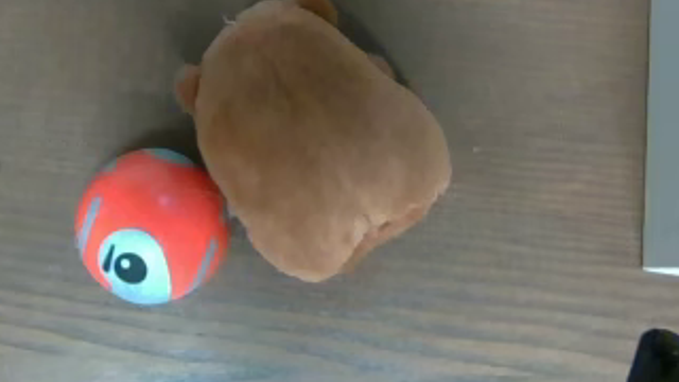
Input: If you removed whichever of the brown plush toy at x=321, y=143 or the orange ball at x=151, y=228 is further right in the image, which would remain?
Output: the orange ball
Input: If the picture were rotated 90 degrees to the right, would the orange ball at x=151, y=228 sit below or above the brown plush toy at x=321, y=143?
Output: above
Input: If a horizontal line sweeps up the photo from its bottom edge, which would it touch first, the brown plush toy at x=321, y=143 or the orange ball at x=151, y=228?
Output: the orange ball
